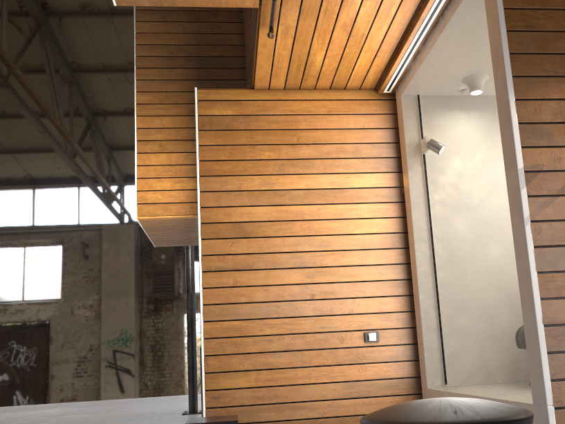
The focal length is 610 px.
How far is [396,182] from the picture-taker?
5.28 meters

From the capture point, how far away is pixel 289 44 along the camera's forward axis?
464 cm

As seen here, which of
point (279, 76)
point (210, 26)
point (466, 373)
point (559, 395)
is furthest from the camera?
point (210, 26)

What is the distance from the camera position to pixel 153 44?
6.68 metres

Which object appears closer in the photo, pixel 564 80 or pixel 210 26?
pixel 564 80

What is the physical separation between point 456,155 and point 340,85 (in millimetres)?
1162

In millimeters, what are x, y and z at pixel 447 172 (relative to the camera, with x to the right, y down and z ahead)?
(1396, -333, 5148)

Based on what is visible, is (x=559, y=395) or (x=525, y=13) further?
(x=525, y=13)

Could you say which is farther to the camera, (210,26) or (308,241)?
(210,26)

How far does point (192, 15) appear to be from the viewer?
679cm

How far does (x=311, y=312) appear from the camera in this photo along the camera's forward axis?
195 inches

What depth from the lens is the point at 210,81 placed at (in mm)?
6624

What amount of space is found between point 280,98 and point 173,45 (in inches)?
75.2

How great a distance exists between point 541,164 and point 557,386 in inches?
44.8

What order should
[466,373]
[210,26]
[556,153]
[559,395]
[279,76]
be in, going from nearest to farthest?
[559,395]
[556,153]
[466,373]
[279,76]
[210,26]

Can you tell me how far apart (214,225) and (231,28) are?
8.93ft

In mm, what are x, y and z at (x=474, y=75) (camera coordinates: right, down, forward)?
(1545, -1099, 4929)

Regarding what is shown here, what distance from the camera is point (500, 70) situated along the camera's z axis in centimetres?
337

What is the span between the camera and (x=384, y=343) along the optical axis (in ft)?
16.2

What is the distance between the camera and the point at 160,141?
6423 millimetres

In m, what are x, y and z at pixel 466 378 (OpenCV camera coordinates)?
(1.46, 1.32, 4.75)

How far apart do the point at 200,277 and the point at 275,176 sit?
1054 mm

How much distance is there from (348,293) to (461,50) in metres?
2.07
